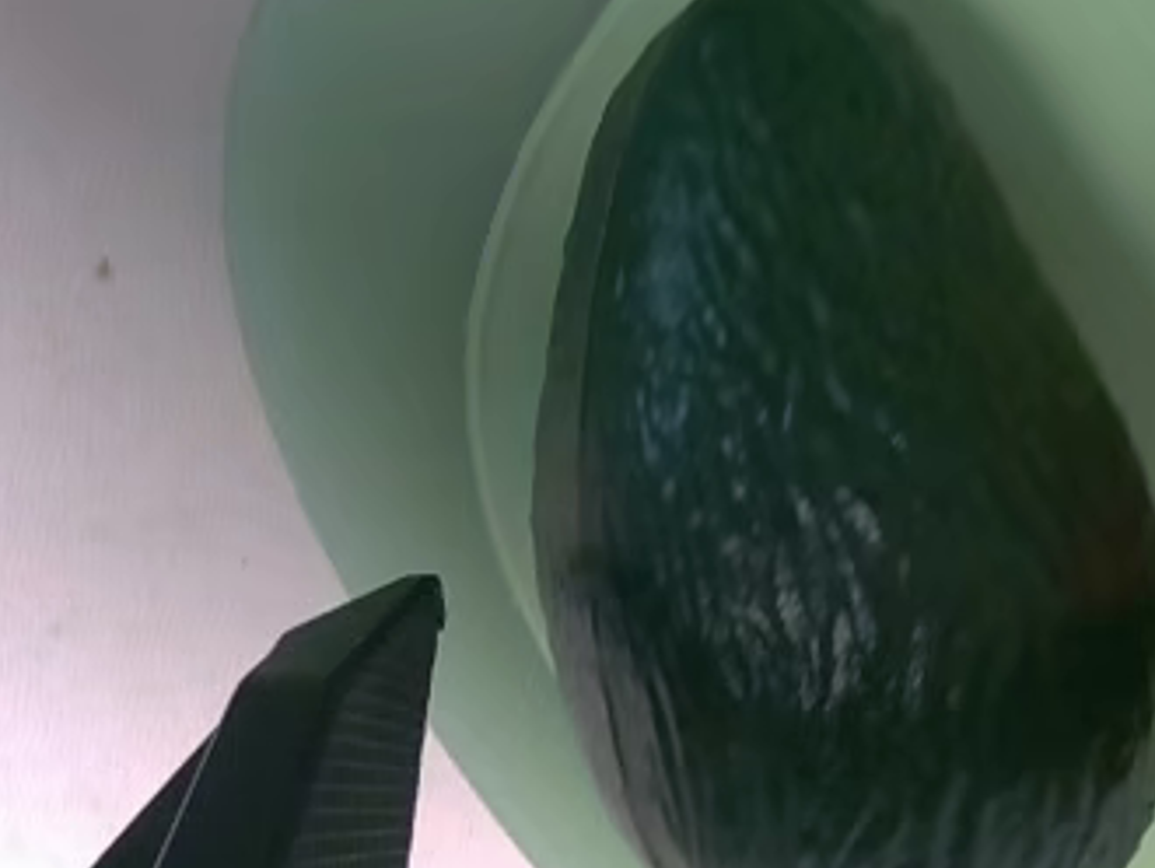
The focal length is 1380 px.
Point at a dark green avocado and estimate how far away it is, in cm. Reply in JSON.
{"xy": [810, 404], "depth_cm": 11.4}
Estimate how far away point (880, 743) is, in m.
0.116
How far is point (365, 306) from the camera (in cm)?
15.0
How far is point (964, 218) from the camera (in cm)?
12.2
